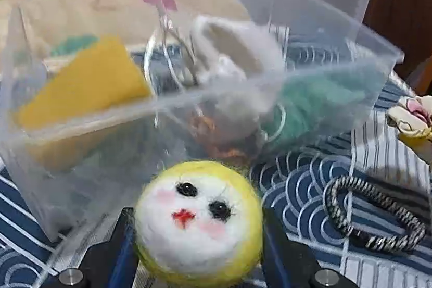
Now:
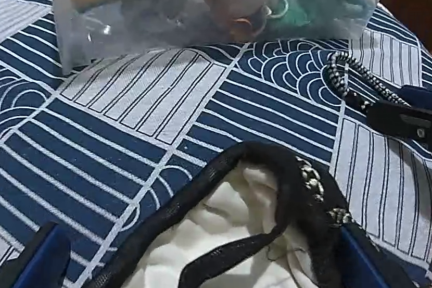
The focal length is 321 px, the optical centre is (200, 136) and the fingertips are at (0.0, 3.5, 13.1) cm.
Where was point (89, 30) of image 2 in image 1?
[70, 190]
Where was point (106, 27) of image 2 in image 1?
[88, 185]
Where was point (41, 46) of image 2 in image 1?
[22, 199]
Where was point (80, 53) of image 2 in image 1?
[64, 215]
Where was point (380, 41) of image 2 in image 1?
[384, 126]
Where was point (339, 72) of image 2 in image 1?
[341, 209]
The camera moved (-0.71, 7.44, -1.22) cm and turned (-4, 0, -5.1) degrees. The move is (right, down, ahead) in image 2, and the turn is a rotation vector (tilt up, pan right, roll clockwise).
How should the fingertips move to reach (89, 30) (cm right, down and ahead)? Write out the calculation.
In image 1: (70, 190)
Lens distortion: too large to triangulate
Depth by eye ≈ 16.2 cm
Right of the camera ≈ -6.1 cm
Down from the camera ≈ -5.8 cm
From the fingertips = (right, down, depth) - fingertips = (-6.1, -5.8, 16.2) - (0.0, 3.5, 13.1) = (-6.1, -9.3, 3.1) cm
If I closed now, would that point be between the fingertips? no
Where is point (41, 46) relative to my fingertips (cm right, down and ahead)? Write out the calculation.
In image 1: (22, 199)
Lens distortion: too large to triangulate
Depth by eye ≈ 18.7 cm
Right of the camera ≈ -10.5 cm
Down from the camera ≈ -6.0 cm
From the fingertips = (right, down, depth) - fingertips = (-10.5, -6.0, 18.7) - (0.0, 3.5, 13.1) = (-10.5, -9.5, 5.6) cm
If I closed now, would that point be between the fingertips? no
